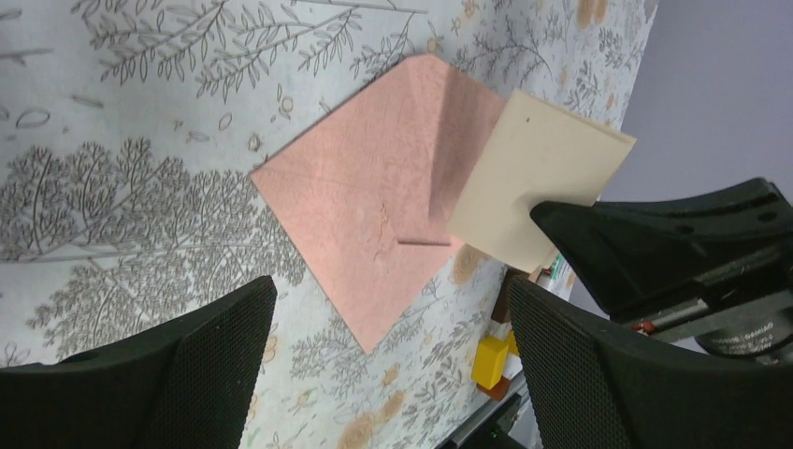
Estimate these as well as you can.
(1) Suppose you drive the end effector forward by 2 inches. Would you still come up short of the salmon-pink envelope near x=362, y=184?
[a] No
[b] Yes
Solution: b
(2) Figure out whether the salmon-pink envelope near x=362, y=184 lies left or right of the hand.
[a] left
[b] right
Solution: a
